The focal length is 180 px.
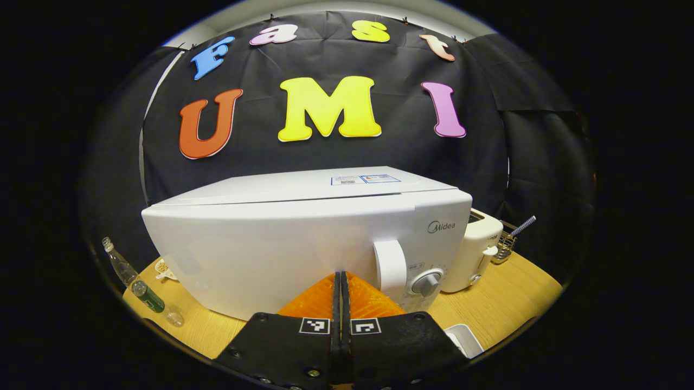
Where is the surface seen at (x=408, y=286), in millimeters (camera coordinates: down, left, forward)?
(107, -68, 152)

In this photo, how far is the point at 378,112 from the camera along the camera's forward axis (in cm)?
54.0

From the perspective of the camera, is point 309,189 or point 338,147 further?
point 338,147

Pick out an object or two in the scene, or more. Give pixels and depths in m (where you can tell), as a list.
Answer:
- white toaster (477, 249): 0.196 m
- microwave oven (303, 238): 0.122 m
- wooden table (499, 292)
- round dial (428, 281): 0.142 m
- bottle (133, 276)
- wire basket (507, 246)

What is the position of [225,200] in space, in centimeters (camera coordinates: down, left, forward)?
(0.3, 11.6, 14.1)

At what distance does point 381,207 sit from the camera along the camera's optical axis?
0.403ft

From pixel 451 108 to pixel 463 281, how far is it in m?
0.701

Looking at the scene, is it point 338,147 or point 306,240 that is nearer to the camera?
point 306,240

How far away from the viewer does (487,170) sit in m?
0.530

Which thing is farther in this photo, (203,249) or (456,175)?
(456,175)

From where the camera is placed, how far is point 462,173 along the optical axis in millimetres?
582

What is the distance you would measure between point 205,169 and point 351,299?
2.155 feet

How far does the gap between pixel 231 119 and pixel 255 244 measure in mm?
589

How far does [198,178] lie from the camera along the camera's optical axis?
466 mm

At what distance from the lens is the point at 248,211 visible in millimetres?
119

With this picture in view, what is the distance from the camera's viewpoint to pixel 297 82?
47.8 centimetres

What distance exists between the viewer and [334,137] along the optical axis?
21.32 inches

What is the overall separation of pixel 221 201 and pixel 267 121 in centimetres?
48.4
